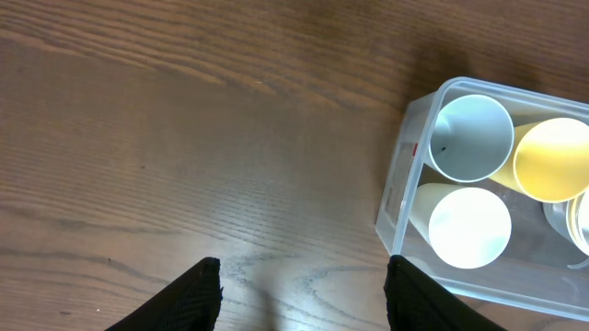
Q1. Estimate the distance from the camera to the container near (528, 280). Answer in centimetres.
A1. 37.6

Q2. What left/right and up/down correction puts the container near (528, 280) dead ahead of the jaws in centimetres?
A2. right by 29.6, then down by 22.5

